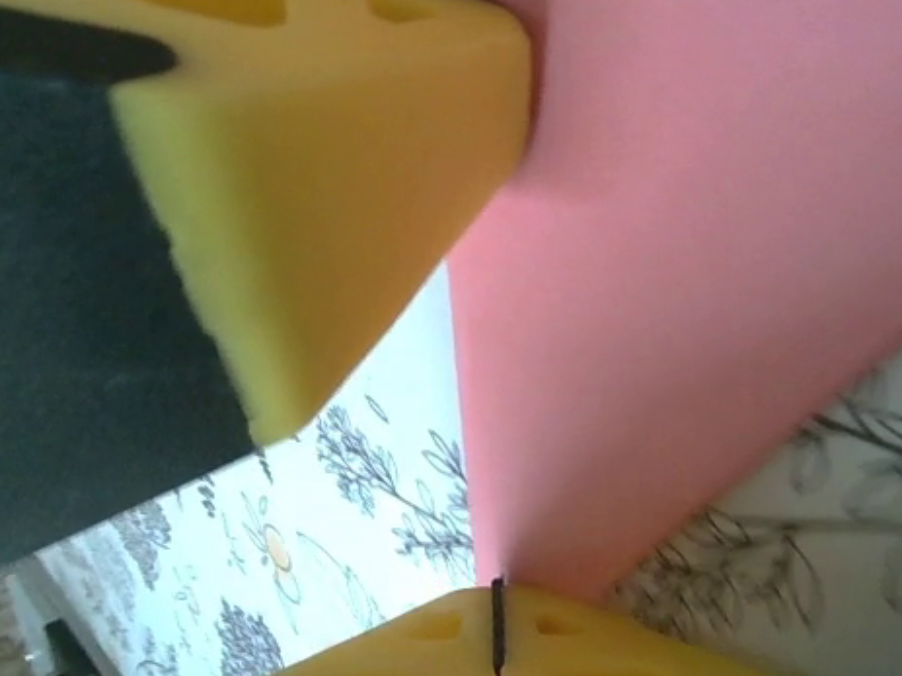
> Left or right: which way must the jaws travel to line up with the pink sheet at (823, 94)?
Right
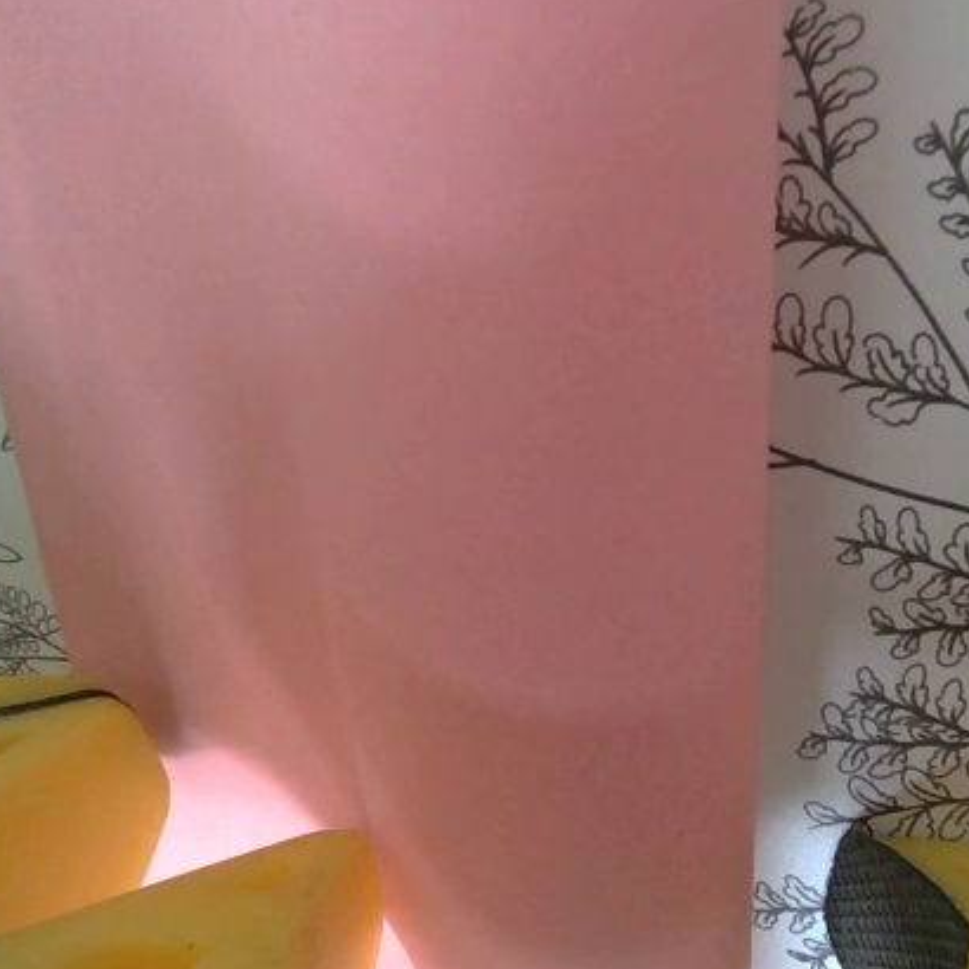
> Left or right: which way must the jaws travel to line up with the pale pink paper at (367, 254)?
Left
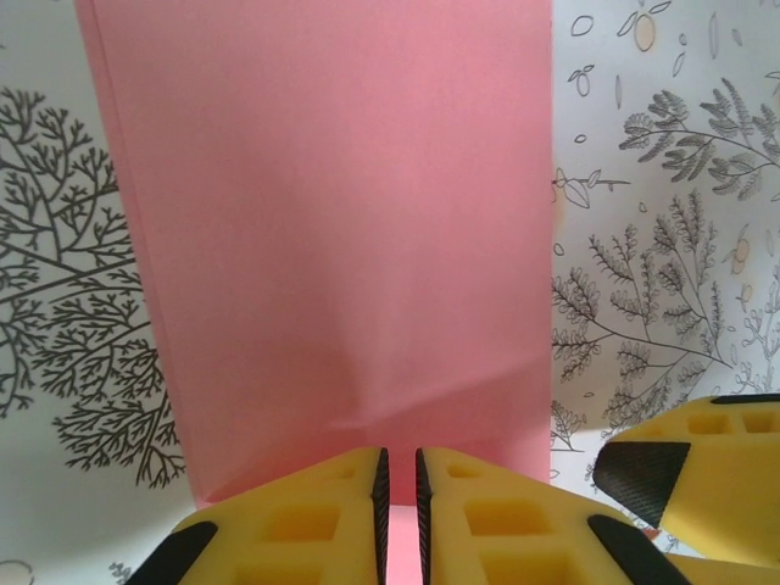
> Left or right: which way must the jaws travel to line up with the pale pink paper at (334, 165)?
Left
